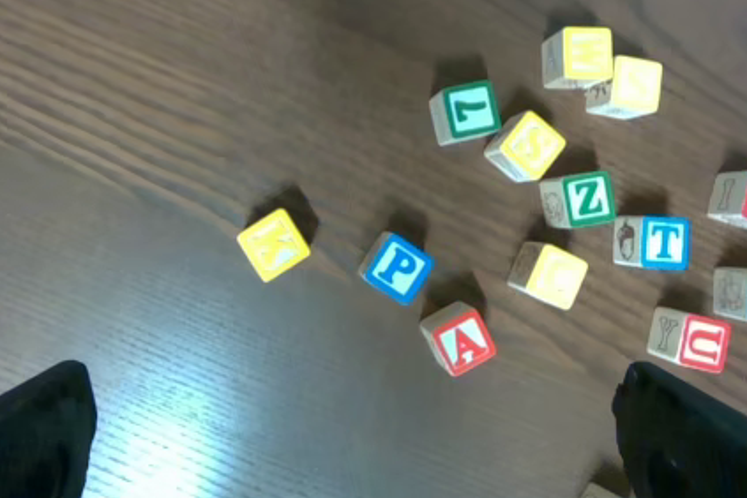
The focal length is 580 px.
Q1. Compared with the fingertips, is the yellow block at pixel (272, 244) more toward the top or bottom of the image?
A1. top

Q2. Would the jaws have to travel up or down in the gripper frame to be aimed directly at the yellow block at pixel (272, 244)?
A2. down

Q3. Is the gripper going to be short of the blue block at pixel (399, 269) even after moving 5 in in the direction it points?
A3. yes

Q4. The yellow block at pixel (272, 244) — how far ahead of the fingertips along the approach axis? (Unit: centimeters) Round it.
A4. approximately 20 cm

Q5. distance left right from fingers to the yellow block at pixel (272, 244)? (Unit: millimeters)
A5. left 42 mm

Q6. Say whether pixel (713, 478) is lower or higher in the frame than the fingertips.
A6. lower

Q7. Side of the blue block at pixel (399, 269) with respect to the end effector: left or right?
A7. right

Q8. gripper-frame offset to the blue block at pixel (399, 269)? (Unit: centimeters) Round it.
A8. right 3 cm, down 11 cm, forward 20 cm

